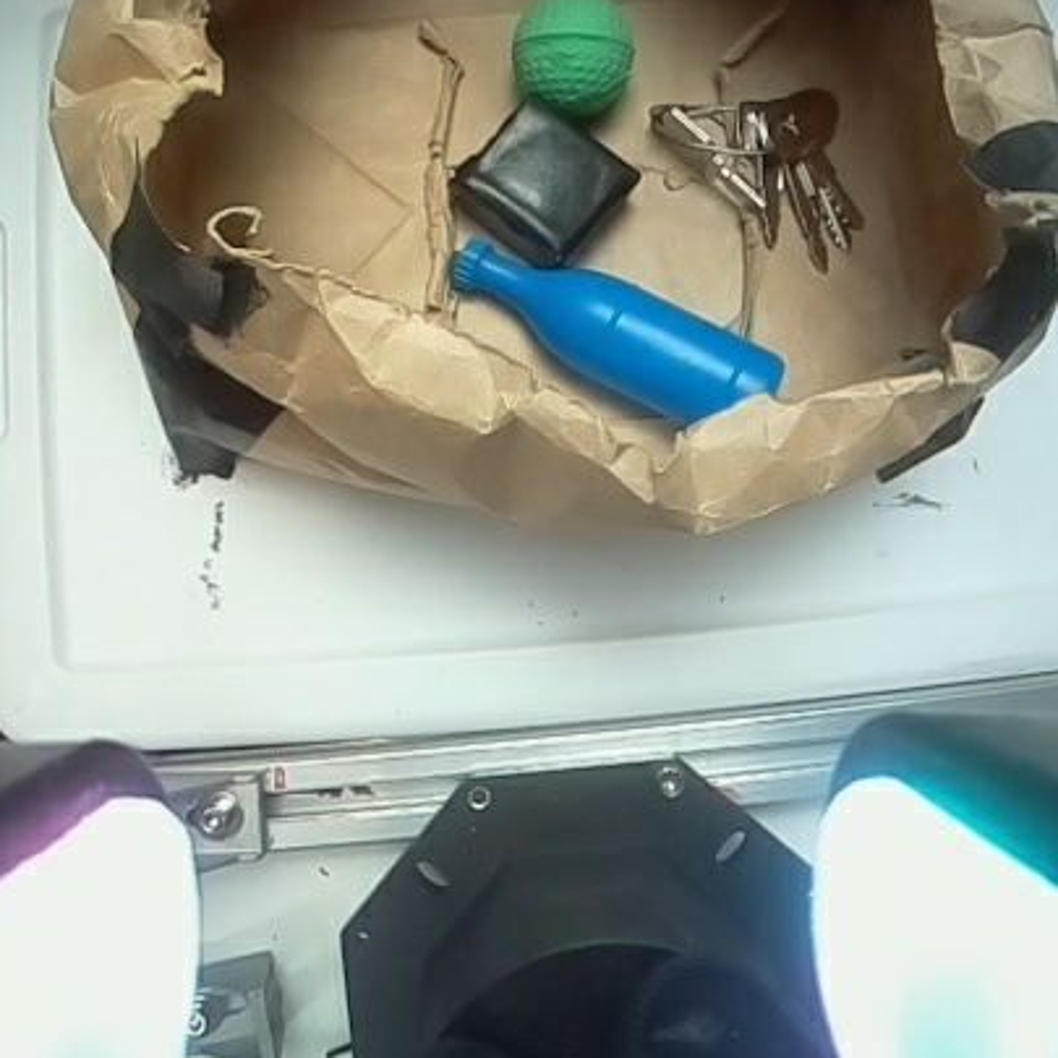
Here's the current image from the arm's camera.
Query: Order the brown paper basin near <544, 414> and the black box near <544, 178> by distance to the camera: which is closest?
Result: The brown paper basin
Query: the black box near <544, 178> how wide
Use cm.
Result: 4.6 centimeters
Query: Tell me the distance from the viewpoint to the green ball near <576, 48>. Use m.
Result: 0.269 meters
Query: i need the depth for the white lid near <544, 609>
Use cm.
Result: 28.8 centimeters
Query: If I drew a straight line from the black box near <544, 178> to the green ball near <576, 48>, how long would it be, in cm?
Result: 4.1 centimeters
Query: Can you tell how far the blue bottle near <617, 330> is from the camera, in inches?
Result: 10.7 inches
